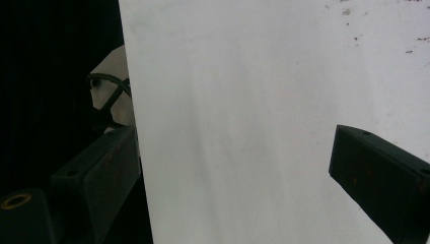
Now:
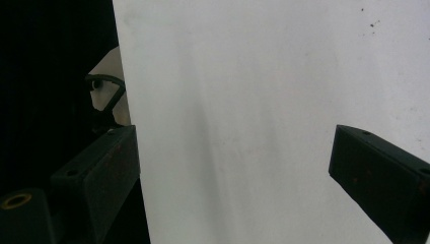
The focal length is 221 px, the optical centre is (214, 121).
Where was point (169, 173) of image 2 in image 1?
[170, 169]
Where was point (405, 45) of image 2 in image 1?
[384, 57]
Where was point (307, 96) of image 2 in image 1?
[297, 101]
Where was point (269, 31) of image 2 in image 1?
[263, 41]
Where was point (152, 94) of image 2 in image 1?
[155, 96]
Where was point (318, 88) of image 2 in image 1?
[307, 94]
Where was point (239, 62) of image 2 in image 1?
[236, 69]
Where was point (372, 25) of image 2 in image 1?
[356, 38]
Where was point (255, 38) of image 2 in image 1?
[250, 47]
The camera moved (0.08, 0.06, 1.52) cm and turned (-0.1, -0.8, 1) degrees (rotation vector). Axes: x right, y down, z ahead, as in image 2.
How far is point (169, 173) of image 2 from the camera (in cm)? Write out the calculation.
Same point in image 1: (170, 169)
Lens distortion: small
Corrected for the turn = (170, 169) rotated by (0.1, 0.8, -1) degrees = (174, 169)
Disparity in x = 174 - 169 = 5 px, too small to triangulate
Depth ≈ 16.5 cm
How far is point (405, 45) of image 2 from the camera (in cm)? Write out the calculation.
Same point in image 1: (384, 57)
Lens distortion: small
Corrected for the turn = (384, 57) rotated by (0.1, 0.8, -1) degrees = (388, 53)
Disparity in x = 388 - 405 = -17 px
Pixels from centre = 388 - 214 = 174 px
Depth = (focal length · move right - pixels from centre · move ahead) / disparity = (221 · 0.08 - 174 · 1.52) / (-17) = (17.68 - 264.48) / (-17) = -246.8 / (-17) = 14.5 cm
